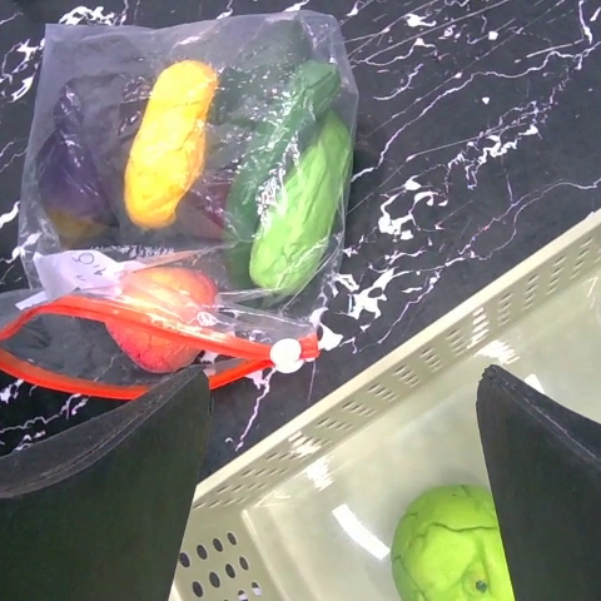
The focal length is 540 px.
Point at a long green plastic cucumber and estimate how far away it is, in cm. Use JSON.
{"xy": [291, 243], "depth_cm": 31.9}
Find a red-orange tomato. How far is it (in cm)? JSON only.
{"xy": [177, 288], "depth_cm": 30.8}
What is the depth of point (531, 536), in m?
0.10
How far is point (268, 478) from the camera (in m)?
0.30
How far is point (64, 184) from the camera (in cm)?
34.9
